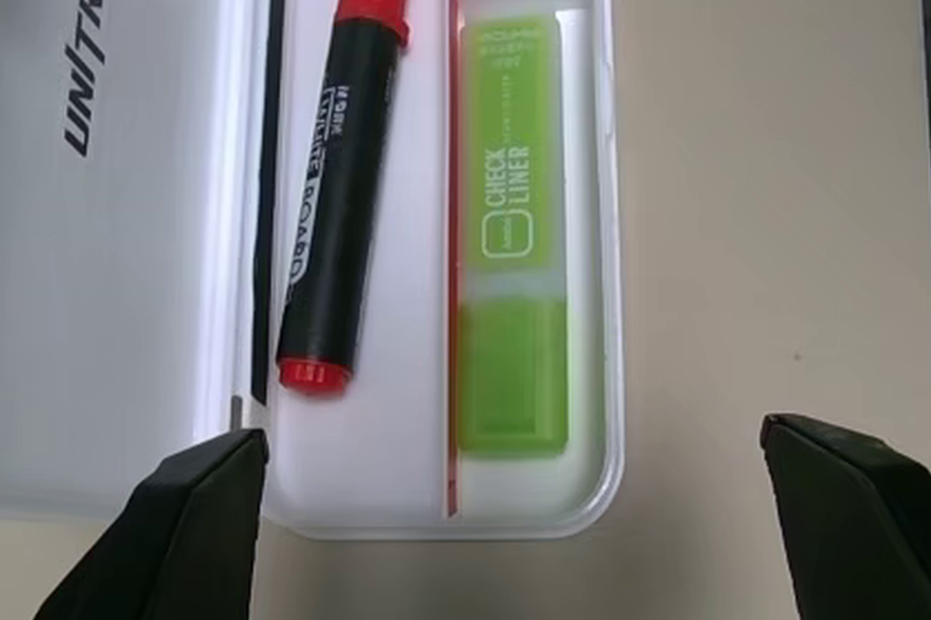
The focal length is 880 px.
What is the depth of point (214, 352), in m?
0.199
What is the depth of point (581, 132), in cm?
21.0
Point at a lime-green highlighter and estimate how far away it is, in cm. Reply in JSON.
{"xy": [509, 372], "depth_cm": 19.3}
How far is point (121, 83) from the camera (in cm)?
18.2
